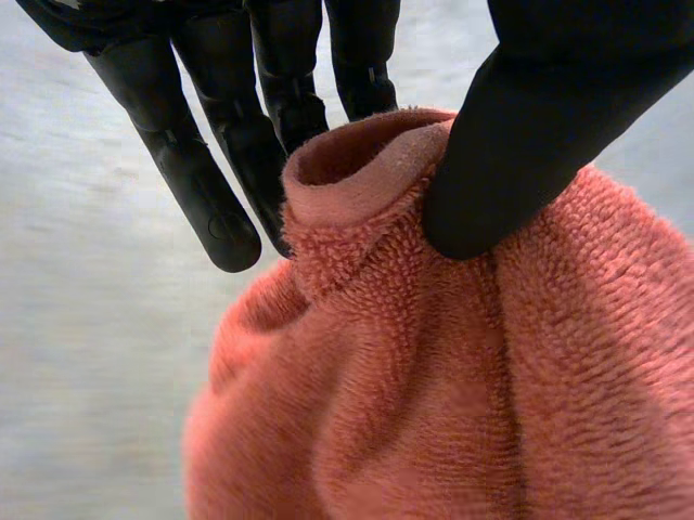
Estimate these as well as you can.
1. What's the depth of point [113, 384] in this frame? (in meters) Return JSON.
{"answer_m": 0.533}
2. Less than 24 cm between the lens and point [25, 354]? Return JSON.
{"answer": false}
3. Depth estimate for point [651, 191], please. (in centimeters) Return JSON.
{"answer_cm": 96.8}
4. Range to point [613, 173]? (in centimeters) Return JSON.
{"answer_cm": 95.7}
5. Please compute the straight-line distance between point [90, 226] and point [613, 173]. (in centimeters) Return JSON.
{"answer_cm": 104.2}
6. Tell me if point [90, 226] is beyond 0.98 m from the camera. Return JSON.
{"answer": false}
